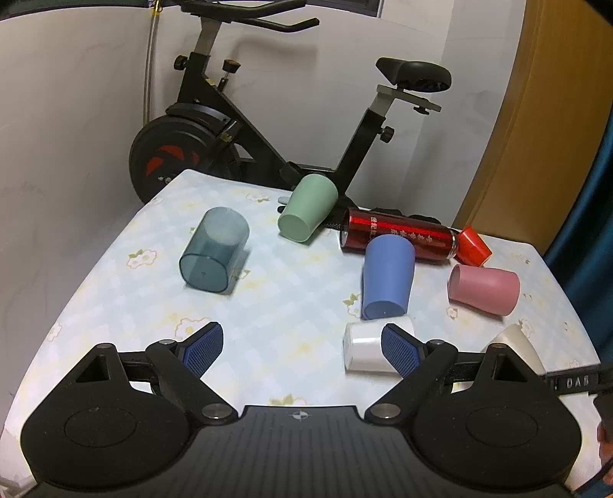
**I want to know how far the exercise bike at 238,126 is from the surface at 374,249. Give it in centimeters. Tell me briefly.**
Straight-line distance, the exercise bike at 238,126 to the surface at 374,249: 67.4 cm.

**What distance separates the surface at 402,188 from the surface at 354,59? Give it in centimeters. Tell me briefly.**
Straight-line distance, the surface at 402,188 to the surface at 354,59: 59.7 cm.

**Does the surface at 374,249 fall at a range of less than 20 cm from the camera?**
no

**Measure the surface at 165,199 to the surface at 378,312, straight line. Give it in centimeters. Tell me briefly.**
The real-world distance between the surface at 165,199 and the surface at 378,312 is approximately 41.6 cm.

